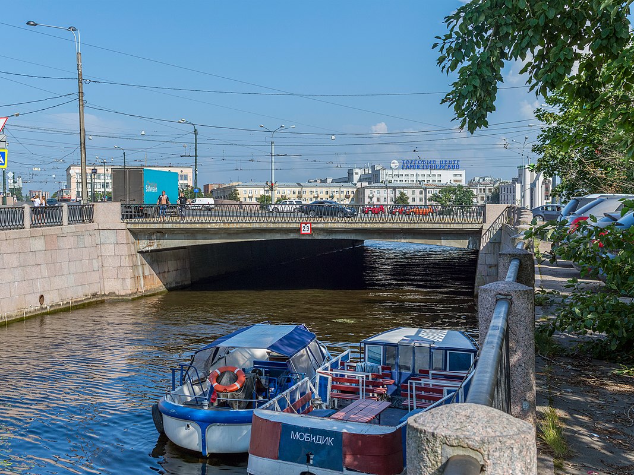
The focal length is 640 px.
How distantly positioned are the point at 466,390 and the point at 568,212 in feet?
61.7

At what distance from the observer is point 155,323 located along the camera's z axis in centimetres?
2607

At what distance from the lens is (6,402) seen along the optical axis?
1555 cm

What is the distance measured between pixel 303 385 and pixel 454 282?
2844cm

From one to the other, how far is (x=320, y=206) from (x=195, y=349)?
48.2ft

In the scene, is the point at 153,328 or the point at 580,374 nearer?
the point at 580,374

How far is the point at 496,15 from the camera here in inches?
263

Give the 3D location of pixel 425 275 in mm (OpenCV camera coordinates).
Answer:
(7545, 2618, 43938)

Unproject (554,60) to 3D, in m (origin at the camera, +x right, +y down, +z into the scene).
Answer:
(2.57, -1.92, 6.85)

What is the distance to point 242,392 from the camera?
13.0m

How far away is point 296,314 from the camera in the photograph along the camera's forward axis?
1121 inches

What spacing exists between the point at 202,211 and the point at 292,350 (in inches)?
1050

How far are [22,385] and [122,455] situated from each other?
19.6 ft

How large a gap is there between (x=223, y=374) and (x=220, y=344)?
1.29 meters

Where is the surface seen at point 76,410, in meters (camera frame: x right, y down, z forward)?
(-5.65, 4.08, 15.06)

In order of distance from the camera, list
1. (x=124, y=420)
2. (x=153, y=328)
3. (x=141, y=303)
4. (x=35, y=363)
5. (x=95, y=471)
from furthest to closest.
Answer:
1. (x=141, y=303)
2. (x=153, y=328)
3. (x=35, y=363)
4. (x=124, y=420)
5. (x=95, y=471)

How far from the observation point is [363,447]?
9224 mm

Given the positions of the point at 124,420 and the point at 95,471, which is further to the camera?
the point at 124,420

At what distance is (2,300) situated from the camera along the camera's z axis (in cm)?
2501

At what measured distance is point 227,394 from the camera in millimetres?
12971

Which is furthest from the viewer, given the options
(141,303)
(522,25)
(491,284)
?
(141,303)

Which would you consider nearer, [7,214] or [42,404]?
[42,404]

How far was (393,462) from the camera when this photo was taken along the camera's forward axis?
9146 millimetres
